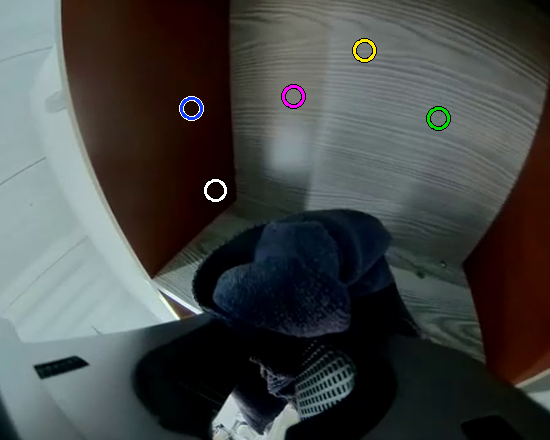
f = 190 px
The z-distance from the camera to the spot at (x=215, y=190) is 174 mm.
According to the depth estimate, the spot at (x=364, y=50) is 97 mm from the camera.
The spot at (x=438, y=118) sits 104 mm from the camera.
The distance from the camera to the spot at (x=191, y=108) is 117 mm.
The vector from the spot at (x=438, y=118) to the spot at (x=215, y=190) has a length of 198 mm.
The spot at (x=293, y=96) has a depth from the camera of 135 mm.
